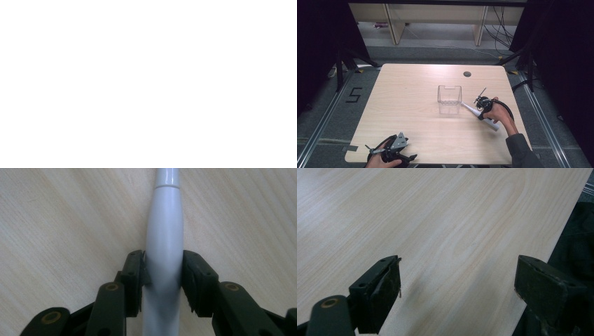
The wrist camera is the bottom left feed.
Give the depth of the toothbrush at <165, 245> relative to the camera. Roughly is fine. -> 83 mm.
Distance of pixel <156, 287> from the lens? Roughly is fine. -> About 86 mm from the camera.
Which has the larger depth value, pixel <72, 225> or pixel <209, 290>? -> Pixel <72, 225>, by depth.
From where this photo was taken, how far away is pixel <59, 273>? Roughly is fine. -> I'd estimate 117 mm.
